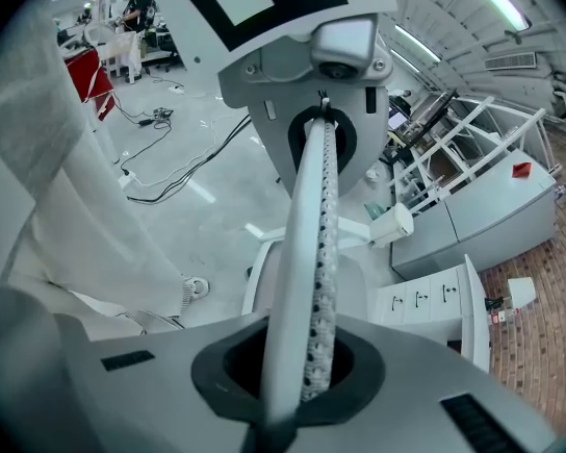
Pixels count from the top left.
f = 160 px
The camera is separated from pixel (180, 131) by 113.5 cm.
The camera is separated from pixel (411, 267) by 115.8 cm.
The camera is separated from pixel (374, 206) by 163.2 cm.
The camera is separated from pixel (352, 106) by 7.3 cm.
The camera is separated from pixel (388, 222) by 114.9 cm.
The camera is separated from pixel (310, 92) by 7.4 cm.
